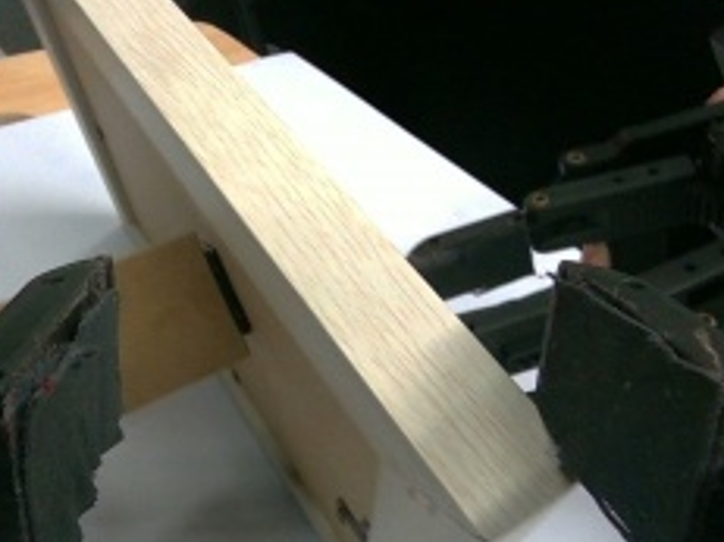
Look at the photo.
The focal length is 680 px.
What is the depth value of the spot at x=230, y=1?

around 1513 mm

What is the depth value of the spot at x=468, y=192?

around 521 mm

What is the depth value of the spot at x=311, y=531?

around 281 mm

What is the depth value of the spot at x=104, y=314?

around 88 mm

